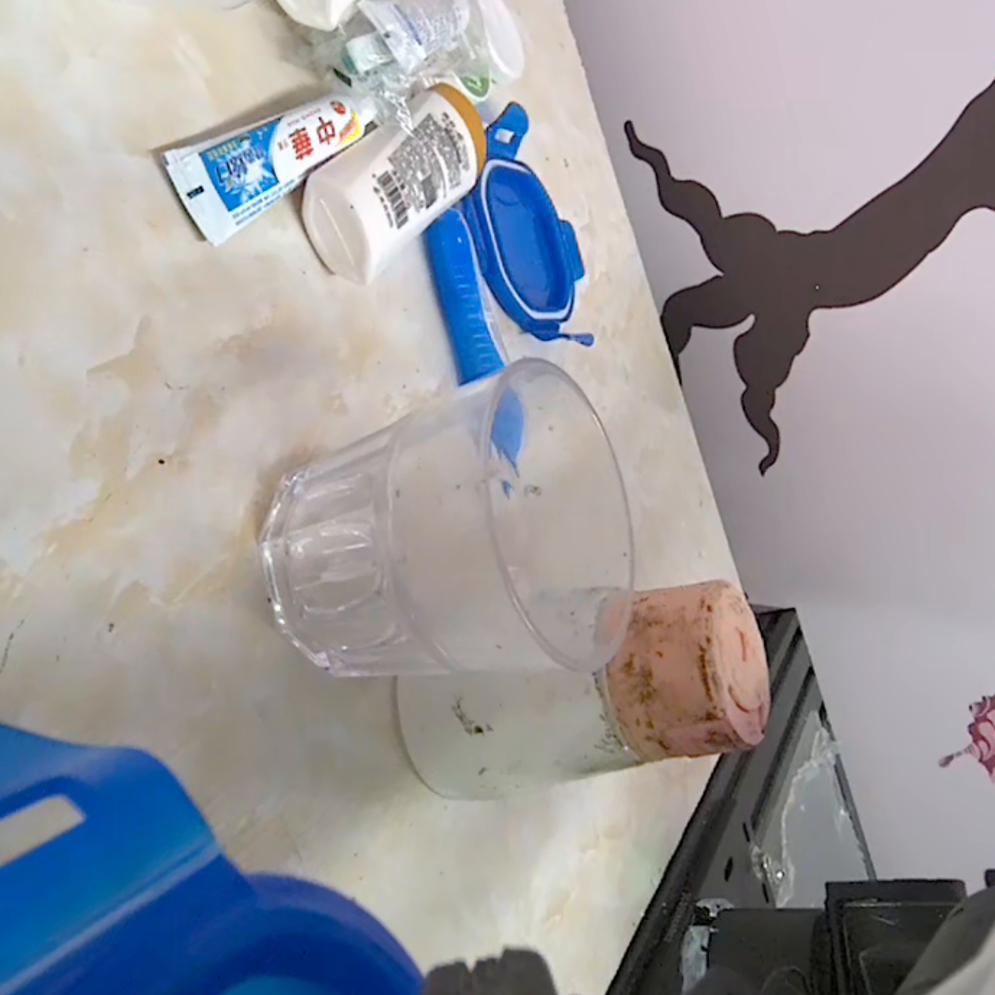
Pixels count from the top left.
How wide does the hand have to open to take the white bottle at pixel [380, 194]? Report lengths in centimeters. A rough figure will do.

The white bottle at pixel [380, 194]: about 4 centimeters.

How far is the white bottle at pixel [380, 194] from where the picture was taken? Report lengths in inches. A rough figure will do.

Maybe 14 inches.

